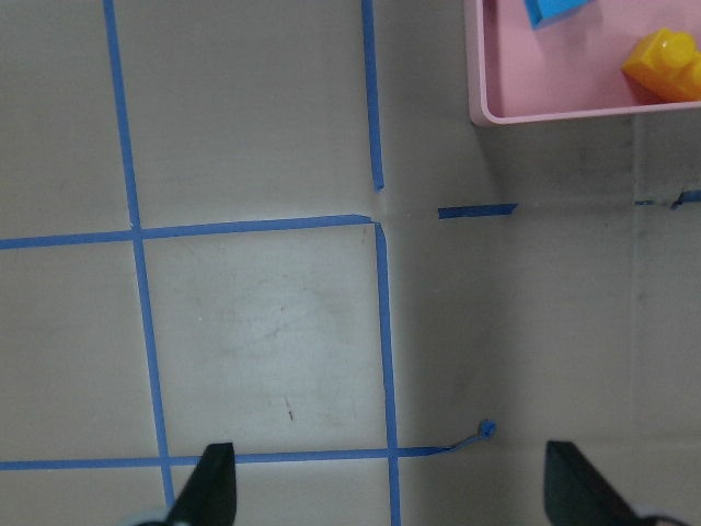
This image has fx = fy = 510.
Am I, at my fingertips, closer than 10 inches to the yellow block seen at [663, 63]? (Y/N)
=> N.
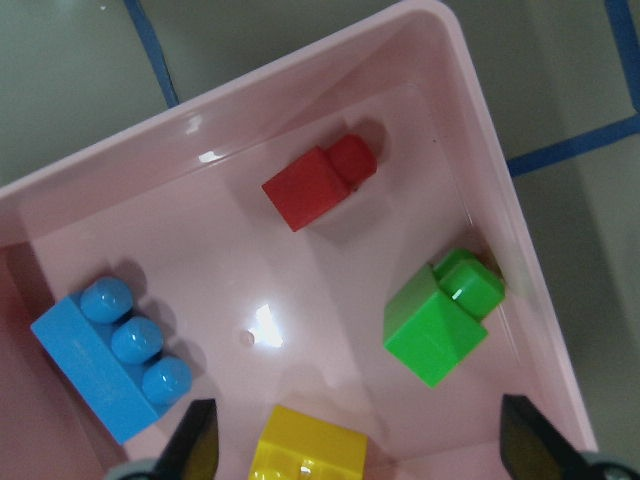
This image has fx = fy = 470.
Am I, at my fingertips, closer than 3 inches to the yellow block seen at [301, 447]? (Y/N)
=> N.
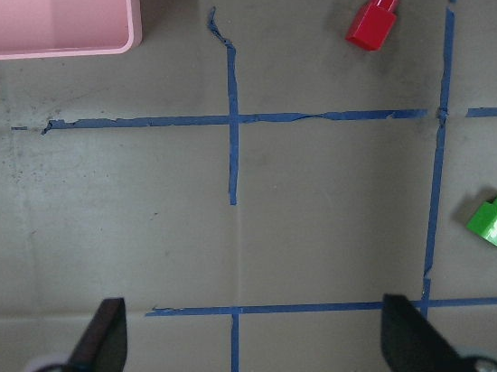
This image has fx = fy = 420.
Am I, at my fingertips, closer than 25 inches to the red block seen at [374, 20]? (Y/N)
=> Y.
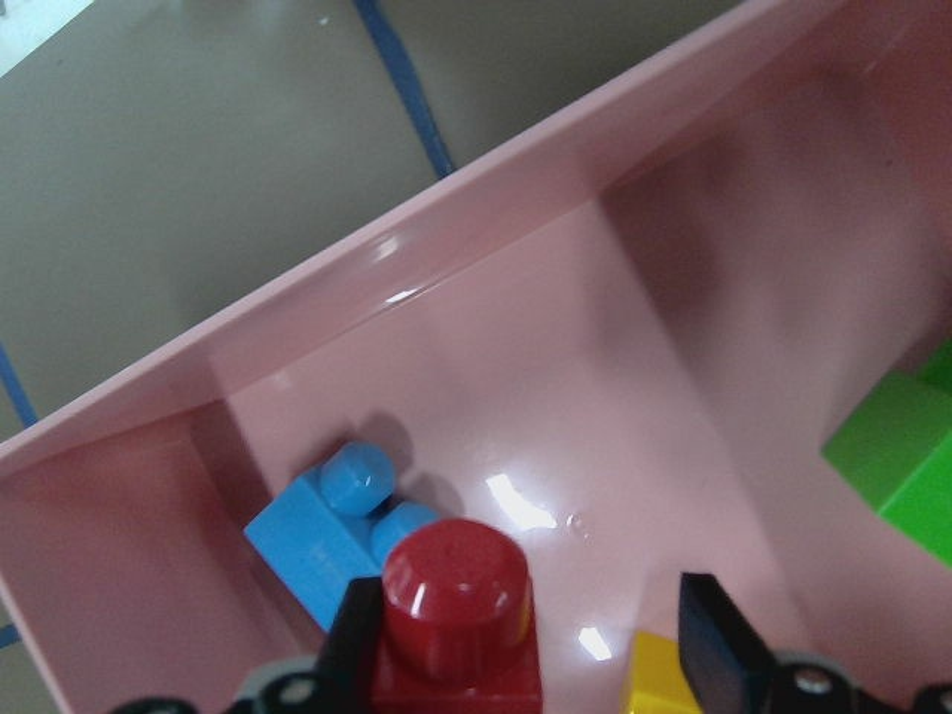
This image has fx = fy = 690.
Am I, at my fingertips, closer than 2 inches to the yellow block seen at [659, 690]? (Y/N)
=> N.
